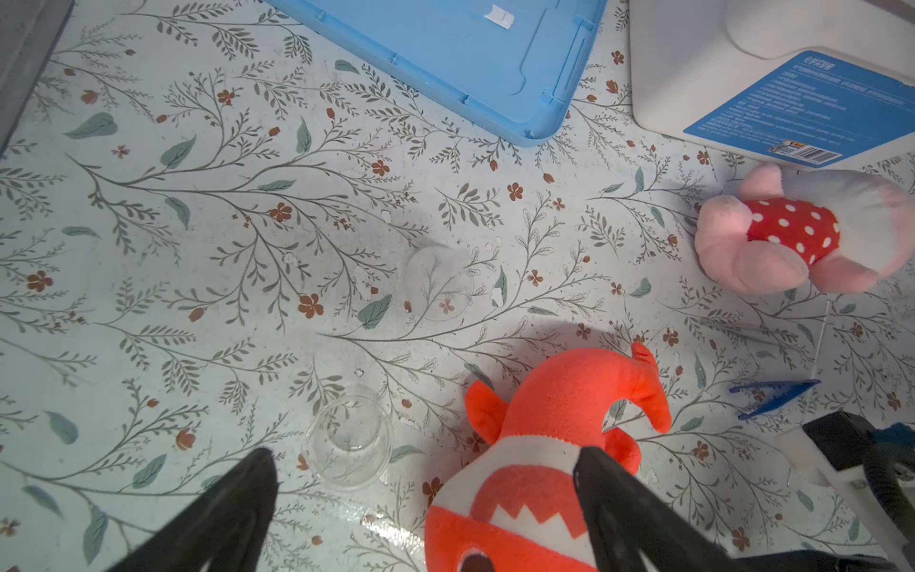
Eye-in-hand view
Which of the orange plush fish near column 506, row 519 and the white bin near column 783, row 82 is closer to the fingertips?
Answer:
The orange plush fish.
